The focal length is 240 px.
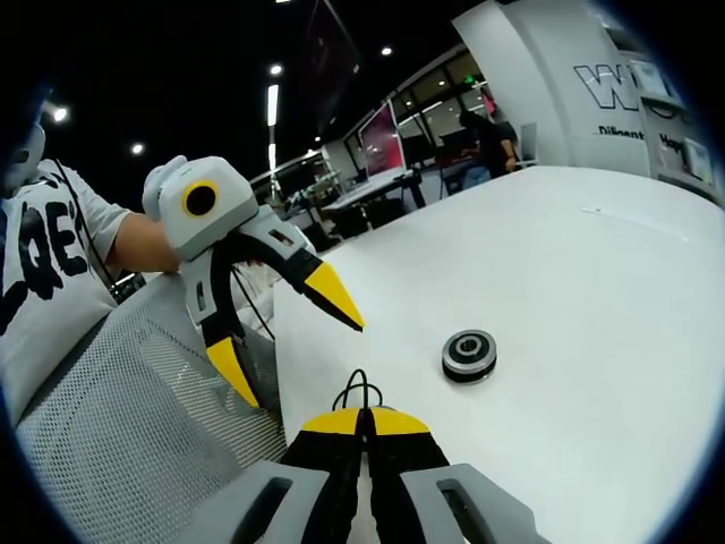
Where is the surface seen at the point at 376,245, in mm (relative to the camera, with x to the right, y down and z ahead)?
(26, -96, 515)

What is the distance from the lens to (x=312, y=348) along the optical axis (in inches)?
10.68

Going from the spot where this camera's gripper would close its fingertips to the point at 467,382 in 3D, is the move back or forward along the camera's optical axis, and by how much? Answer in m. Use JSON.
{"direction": "forward", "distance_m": 0.027}

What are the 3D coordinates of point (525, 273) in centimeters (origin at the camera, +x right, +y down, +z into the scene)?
(18.6, -1.8, 23.3)

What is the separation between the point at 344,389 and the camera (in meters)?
0.20

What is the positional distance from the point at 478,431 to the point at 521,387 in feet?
0.15

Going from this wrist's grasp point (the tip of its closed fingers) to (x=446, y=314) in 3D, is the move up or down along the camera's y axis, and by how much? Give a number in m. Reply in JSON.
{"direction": "up", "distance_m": 0.036}

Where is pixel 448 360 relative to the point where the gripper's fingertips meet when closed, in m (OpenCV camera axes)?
(0.056, -0.010, 0.035)

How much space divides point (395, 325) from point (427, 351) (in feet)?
0.19

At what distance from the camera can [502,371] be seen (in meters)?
0.15

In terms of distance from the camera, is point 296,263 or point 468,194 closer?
point 296,263

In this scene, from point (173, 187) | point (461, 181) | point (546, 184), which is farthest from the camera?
point (461, 181)

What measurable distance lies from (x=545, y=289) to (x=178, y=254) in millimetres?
337

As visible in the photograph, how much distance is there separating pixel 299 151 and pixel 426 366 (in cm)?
470.1

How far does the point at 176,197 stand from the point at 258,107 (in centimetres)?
326.0

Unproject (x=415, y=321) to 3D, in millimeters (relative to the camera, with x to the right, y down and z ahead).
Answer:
(53, 33, 245)

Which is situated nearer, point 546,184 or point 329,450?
point 329,450

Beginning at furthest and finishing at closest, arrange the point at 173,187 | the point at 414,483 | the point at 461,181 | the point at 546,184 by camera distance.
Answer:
1. the point at 461,181
2. the point at 546,184
3. the point at 173,187
4. the point at 414,483

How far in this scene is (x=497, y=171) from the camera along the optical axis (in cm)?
146.8

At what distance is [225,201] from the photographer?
0.15 metres

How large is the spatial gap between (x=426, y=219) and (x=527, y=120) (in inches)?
71.32

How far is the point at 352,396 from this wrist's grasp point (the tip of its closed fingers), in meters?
0.07

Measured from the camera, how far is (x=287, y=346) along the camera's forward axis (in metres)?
0.30

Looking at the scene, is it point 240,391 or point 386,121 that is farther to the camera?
point 386,121

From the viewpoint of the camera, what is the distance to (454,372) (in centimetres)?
15.5

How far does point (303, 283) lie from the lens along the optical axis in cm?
15.0

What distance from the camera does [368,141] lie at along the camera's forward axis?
76.7 cm
